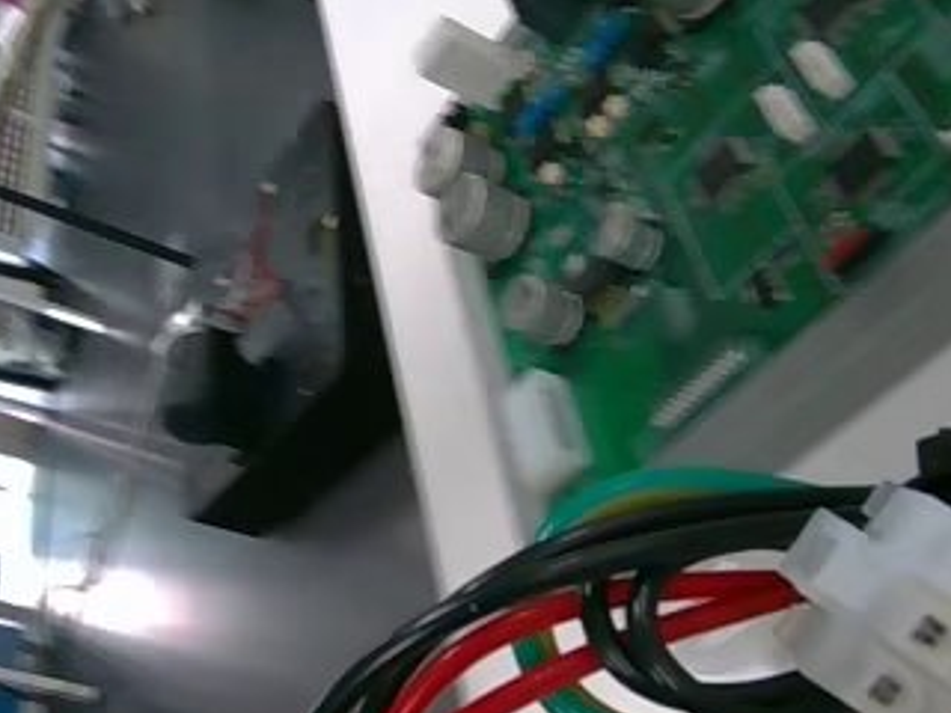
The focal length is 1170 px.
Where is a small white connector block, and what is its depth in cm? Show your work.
Location: (462, 60)
Edge pixels: (457, 95), (483, 36)
Span in the image = √((483 - 457)² + (95 - 36)²) = 64 px
True span ≈ 1.6 cm
Depth = focal length · true span / span in the image = 1170 · 1.6 / 64 = 29.2 cm
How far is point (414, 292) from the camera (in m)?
0.643
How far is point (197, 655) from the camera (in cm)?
242.1
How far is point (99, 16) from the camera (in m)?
4.588
